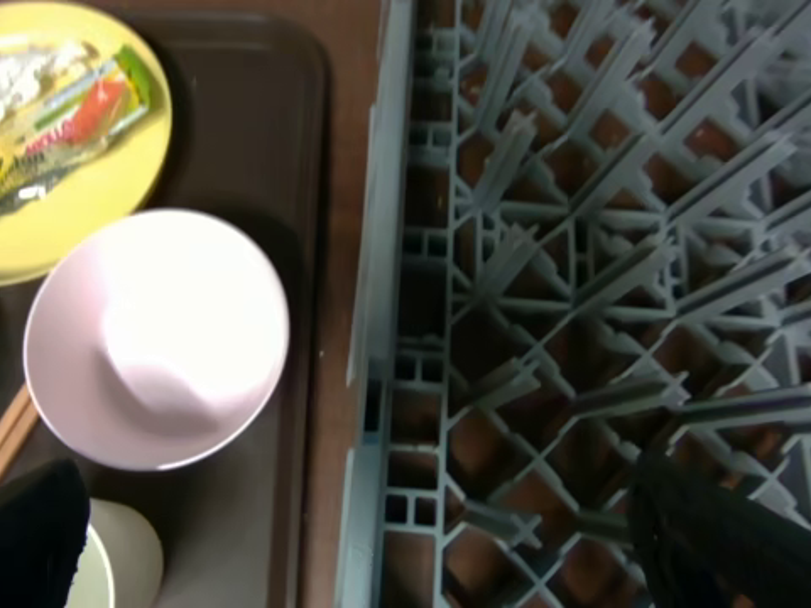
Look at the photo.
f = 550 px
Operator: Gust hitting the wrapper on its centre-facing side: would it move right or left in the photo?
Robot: left
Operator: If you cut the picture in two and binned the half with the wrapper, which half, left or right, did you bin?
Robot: left
